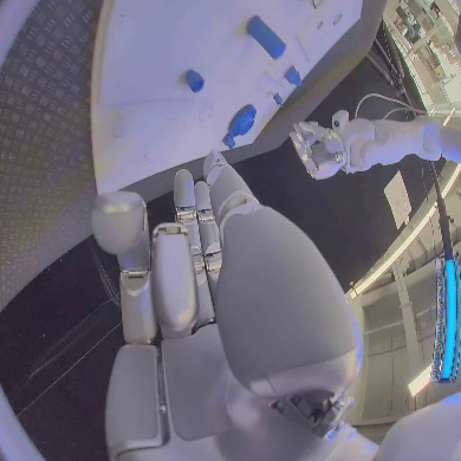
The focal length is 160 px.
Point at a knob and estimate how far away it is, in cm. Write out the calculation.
Pixel: (240, 122)
Edges: (229, 136), (254, 109)
Apparent size = sqrt((254 - 229)^2 + (136 - 109)^2) = 37 px
Physical size: about 6.1 cm
Depth = focal length * physical size / apparent size = 160 * 6.1 / 37 = 26.4 cm
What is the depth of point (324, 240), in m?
1.03
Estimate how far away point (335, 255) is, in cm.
102.9
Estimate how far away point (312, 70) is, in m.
0.29
